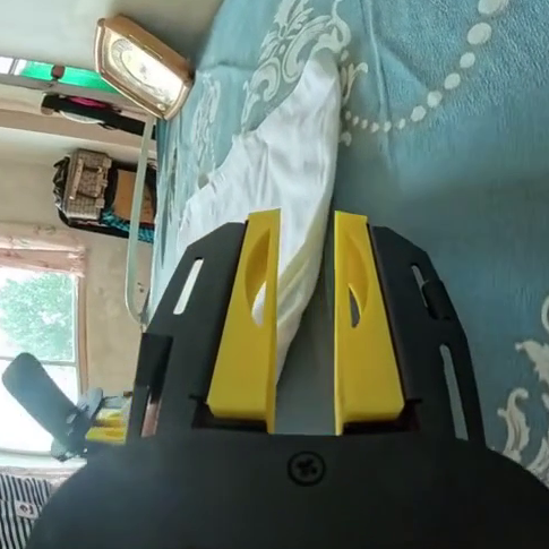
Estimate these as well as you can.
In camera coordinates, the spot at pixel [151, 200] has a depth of 3.15 m.
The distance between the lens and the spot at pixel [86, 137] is 2.44 m.
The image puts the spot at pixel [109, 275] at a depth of 3.95 m.
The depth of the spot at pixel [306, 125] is 0.33 m.
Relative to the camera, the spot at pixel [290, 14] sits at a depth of 0.40 m.
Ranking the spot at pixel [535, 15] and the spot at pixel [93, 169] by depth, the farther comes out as the spot at pixel [93, 169].
